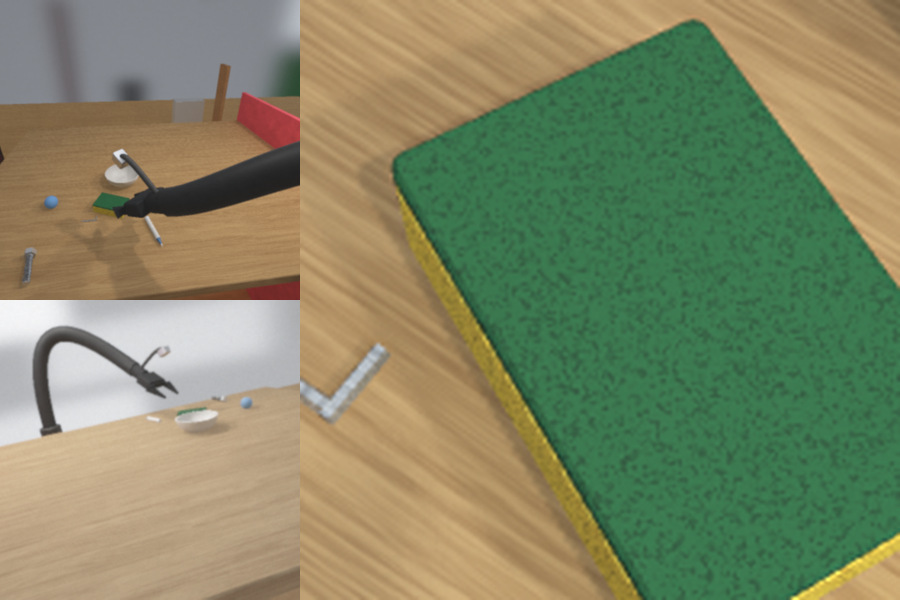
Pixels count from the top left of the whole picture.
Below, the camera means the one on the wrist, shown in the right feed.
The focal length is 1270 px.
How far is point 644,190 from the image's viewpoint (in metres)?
0.219

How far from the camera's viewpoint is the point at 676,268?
0.213 meters

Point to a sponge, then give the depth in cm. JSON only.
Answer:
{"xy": [692, 341], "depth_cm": 20.7}

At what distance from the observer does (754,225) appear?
21.6 centimetres

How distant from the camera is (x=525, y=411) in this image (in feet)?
0.689
